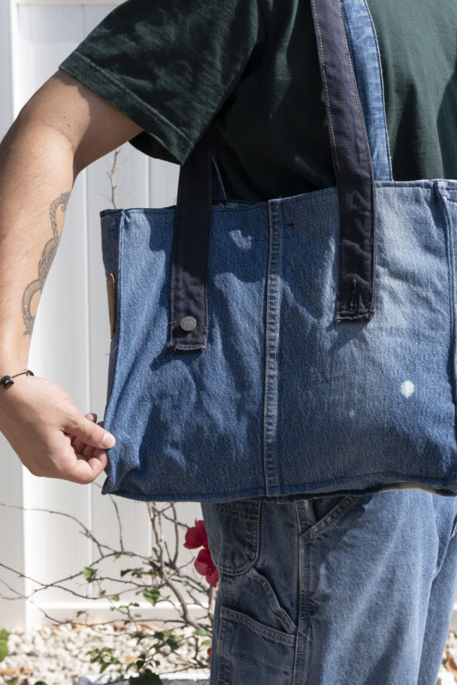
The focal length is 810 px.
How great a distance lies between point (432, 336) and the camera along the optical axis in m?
0.93

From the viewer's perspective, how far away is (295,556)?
995mm

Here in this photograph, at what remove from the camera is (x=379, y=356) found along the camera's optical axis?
914 mm

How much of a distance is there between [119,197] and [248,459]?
184 cm

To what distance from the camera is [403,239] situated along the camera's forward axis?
3.04 ft

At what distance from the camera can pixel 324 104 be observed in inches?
37.1

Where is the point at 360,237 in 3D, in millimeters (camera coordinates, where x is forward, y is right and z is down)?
(913, 148, -118)

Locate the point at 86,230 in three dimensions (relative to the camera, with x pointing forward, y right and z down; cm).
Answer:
(265, -46, -36)

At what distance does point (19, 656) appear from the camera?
8.75ft

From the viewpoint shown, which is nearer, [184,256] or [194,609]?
[184,256]

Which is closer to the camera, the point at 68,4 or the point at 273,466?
the point at 273,466

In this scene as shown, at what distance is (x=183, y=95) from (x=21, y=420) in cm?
41

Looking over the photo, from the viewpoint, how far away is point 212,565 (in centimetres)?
177

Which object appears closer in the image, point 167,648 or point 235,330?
point 235,330

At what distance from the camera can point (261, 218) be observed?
959 millimetres

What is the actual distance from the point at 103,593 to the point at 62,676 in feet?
2.03

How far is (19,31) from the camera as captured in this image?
2.55 metres

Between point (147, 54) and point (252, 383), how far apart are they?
0.39 metres

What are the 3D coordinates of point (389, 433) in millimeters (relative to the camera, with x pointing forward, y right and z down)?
(909, 181, 102)

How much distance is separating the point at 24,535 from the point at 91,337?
0.68 meters
